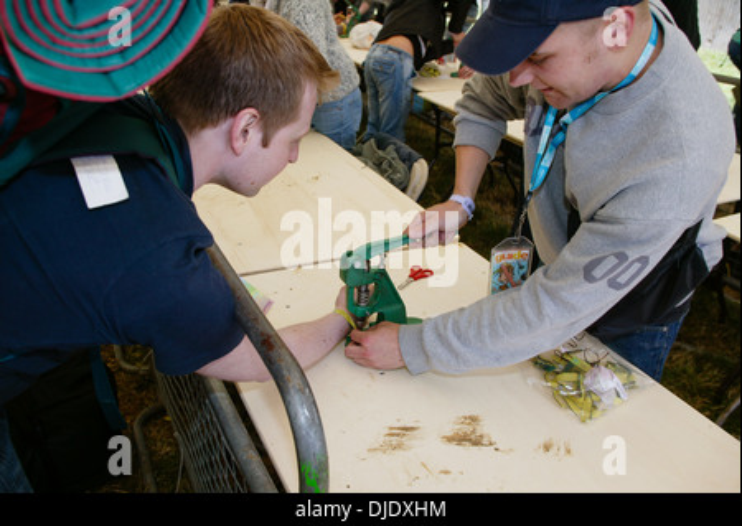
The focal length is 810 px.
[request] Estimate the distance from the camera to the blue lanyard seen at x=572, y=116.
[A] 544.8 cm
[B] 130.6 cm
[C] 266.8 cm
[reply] B
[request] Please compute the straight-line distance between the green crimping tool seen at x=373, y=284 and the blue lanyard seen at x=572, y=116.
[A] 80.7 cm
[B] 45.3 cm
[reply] B
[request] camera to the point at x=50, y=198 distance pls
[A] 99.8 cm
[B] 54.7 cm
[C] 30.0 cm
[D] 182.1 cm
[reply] A
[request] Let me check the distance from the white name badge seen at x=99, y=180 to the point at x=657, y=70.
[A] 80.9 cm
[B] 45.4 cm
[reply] A
